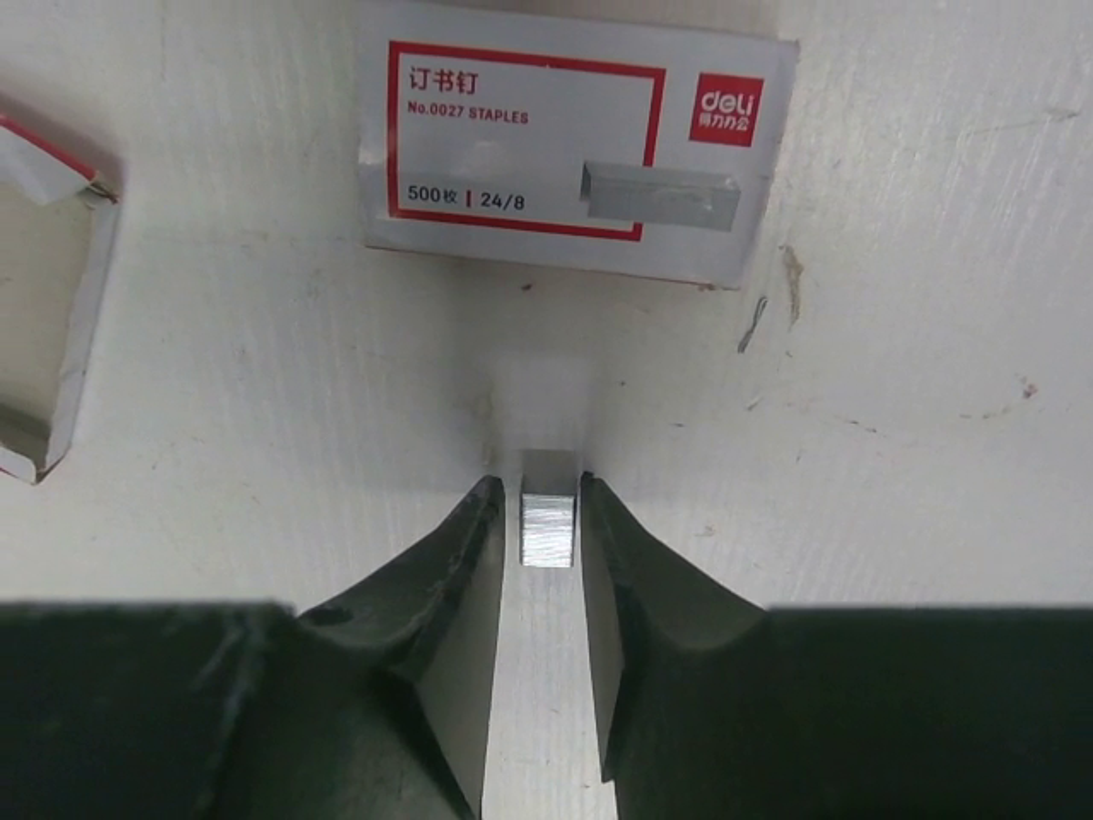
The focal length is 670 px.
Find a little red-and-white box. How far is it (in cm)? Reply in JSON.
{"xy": [540, 140], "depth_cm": 10.5}
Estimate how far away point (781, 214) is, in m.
0.123
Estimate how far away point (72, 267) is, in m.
0.129
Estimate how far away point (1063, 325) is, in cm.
13.0
